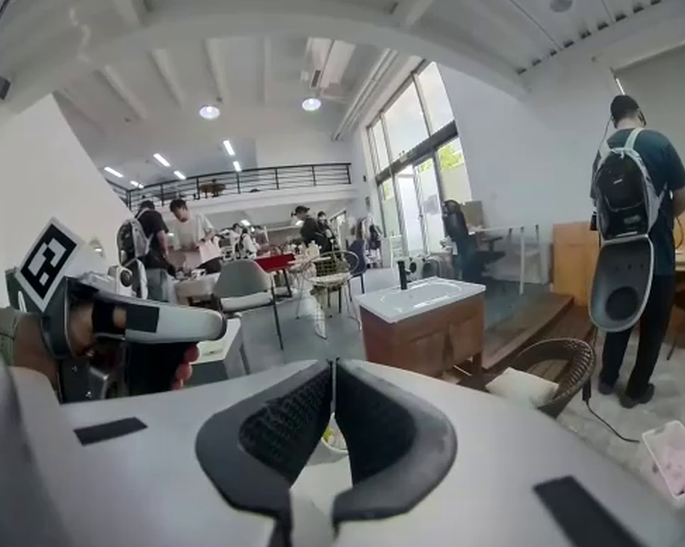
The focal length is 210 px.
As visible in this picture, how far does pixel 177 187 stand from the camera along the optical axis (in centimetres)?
551.3

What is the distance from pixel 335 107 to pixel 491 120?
5449 millimetres

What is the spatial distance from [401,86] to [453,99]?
220.1 cm

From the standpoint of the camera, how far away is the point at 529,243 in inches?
83.32

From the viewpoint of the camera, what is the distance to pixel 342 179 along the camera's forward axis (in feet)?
22.183

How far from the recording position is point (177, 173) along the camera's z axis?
524.1 cm

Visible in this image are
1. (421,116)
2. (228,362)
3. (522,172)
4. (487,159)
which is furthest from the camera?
(421,116)

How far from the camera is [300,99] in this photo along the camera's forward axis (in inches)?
202.82

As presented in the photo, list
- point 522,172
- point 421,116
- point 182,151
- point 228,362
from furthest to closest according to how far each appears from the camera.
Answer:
point 182,151 > point 421,116 > point 522,172 > point 228,362

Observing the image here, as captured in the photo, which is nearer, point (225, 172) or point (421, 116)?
point (421, 116)

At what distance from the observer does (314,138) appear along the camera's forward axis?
20.315 ft

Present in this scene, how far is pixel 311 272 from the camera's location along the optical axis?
232.1cm

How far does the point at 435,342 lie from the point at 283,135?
23.637ft

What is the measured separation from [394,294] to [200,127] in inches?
294.31

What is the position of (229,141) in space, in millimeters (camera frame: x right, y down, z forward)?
(-3515, -4101, 5409)

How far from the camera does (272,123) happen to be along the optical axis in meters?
5.578

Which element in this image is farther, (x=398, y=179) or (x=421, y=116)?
(x=398, y=179)

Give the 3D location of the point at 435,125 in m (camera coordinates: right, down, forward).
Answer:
(2.042, -3.160, 3.780)

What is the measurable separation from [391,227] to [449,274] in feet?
11.105

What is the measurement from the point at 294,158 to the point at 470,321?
6.933m

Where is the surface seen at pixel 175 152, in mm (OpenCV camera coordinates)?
(-5242, -3721, 4941)

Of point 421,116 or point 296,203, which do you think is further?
point 296,203

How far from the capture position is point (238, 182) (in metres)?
6.024
